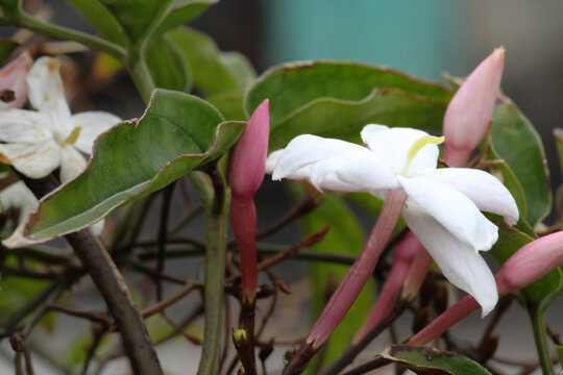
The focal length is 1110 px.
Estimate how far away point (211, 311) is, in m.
0.191
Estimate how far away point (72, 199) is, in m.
0.170
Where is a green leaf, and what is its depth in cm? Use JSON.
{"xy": [136, 163], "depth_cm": 18.1}
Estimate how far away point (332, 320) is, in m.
0.189
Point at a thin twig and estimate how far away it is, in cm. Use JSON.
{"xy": [163, 234], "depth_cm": 24.3}
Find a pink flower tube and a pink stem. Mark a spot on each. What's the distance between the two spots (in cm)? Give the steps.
Pink flower tube: at (246, 191), depth ≈ 18.8 cm
Pink stem: at (359, 270), depth ≈ 18.7 cm
Offset across the image ≈ 2.3 cm
Depth offset = 18.8 - 18.7 = 0.1 cm
Total distance = √(offset across the image² + depth offset²) = √(2.3² + 0.1²) = 2.3 cm
